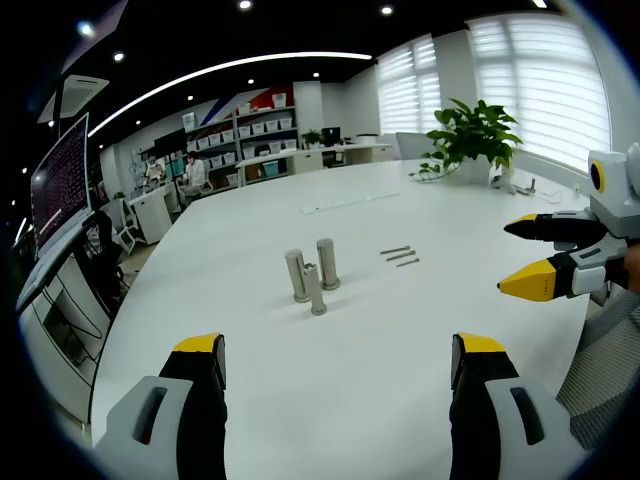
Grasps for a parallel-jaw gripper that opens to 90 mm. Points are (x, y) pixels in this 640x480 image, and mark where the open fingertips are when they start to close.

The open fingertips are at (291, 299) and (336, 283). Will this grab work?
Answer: Yes

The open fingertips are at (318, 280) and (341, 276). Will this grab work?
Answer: No

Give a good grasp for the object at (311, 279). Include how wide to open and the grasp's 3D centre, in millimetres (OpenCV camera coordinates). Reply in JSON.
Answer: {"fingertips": [[301, 291], [325, 286]], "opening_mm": 26, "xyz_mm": [-20, 48, 224]}

